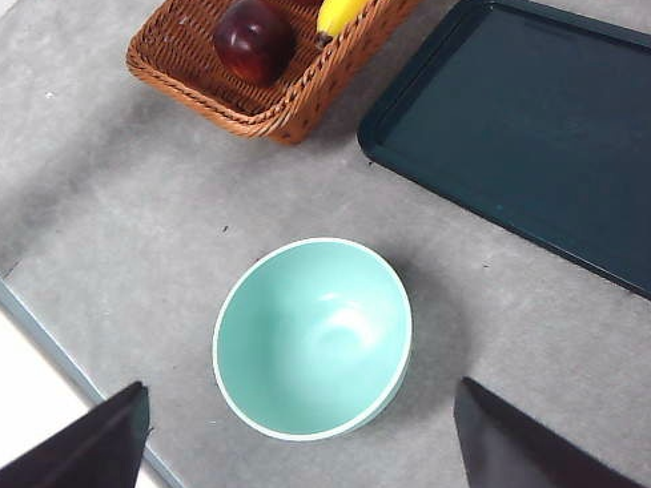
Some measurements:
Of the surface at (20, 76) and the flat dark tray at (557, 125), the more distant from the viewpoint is the surface at (20, 76).
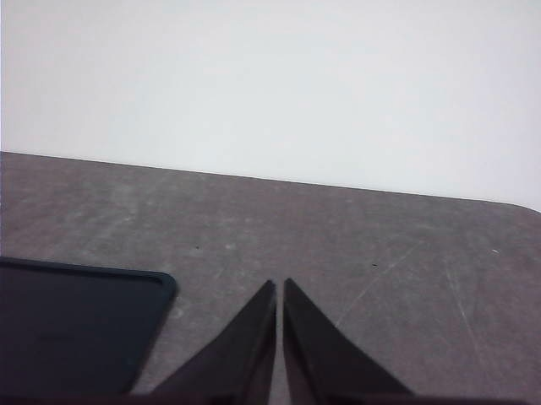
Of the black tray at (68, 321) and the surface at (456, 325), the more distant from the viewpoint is the surface at (456, 325).
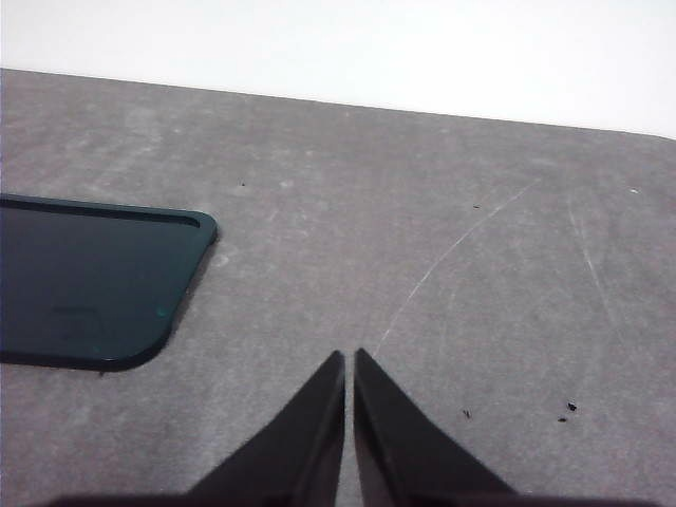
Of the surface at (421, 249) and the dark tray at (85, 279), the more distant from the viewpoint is the surface at (421, 249).
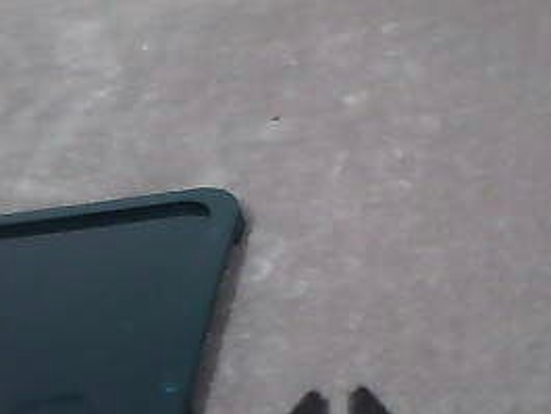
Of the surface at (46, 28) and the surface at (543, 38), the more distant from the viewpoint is the surface at (46, 28).
